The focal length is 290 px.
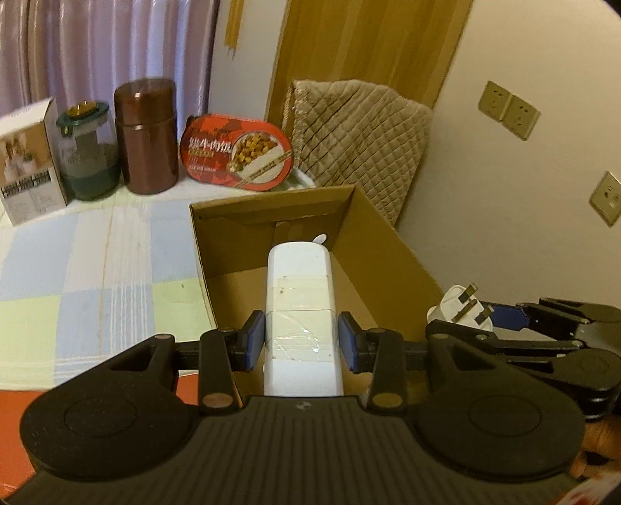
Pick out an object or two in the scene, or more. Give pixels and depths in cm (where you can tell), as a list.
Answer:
- white plug [454,305]: 19.5 cm
- glass jar [87,155]
- glossy brown cylindrical canister [146,136]: 40.5 cm
- long white plastic block [300,311]: 15.2 cm
- red oval meal tub [237,154]: 49.6 cm
- white carton [29,163]

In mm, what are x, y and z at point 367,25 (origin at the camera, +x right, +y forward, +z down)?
(142, 494, -489)

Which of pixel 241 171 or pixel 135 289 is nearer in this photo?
pixel 135 289

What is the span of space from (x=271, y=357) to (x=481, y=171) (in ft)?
2.537

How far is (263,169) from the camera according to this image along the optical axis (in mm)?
513

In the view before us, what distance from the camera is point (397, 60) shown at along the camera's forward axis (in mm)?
589

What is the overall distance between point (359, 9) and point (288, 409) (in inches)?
26.96

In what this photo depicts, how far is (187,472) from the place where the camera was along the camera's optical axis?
37mm

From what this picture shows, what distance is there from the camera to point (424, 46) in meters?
0.577

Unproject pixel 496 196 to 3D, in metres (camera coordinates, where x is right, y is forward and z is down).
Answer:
(0.509, 0.639, -0.133)

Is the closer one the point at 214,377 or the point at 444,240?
the point at 214,377

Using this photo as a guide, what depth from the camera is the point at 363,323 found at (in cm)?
38.9

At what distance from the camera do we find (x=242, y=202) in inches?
12.40

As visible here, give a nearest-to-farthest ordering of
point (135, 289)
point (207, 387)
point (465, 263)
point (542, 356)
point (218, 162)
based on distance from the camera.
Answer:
point (207, 387) < point (542, 356) < point (135, 289) < point (218, 162) < point (465, 263)

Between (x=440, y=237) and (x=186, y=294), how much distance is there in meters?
0.762

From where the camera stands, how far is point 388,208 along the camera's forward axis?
2.777 ft

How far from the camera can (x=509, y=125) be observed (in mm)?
551

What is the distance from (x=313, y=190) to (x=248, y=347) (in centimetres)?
26.6
